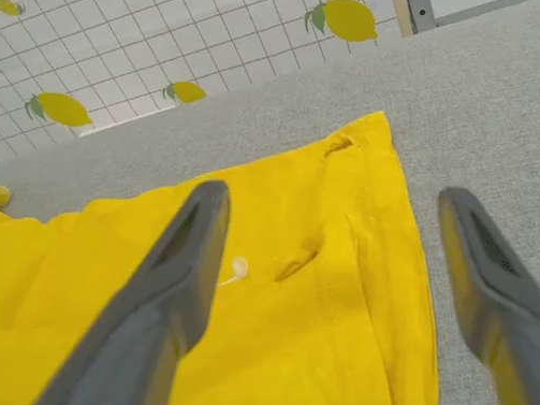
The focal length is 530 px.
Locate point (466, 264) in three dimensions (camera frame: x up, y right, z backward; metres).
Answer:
(-0.011, 0.033, -0.088)

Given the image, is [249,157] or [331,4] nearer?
[249,157]

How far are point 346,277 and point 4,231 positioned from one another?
23.9cm

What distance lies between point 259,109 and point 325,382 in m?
0.249

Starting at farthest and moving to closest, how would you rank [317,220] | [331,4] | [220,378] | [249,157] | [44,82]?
[44,82], [331,4], [249,157], [317,220], [220,378]

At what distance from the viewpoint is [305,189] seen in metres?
0.289

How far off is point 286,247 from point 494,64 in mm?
187

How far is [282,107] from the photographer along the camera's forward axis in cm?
38.9

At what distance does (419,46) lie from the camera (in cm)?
39.8

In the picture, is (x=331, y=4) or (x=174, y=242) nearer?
(x=174, y=242)

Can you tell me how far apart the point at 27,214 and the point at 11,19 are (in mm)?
712

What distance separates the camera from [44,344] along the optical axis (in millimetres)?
273

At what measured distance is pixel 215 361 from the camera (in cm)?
22.4

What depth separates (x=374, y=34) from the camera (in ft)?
2.985

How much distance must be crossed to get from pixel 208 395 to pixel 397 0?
0.817 meters

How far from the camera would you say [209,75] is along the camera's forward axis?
3.292 feet

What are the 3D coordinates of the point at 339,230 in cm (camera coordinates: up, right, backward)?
(-1.2, 3.1, -23.2)

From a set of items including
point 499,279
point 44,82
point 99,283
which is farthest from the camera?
point 44,82

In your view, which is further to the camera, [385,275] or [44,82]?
[44,82]

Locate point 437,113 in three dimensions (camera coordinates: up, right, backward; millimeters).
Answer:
(53, 100, -307)

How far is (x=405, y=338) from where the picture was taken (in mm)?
201

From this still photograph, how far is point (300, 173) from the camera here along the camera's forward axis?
0.988ft

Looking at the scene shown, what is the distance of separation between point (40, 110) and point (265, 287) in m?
0.986
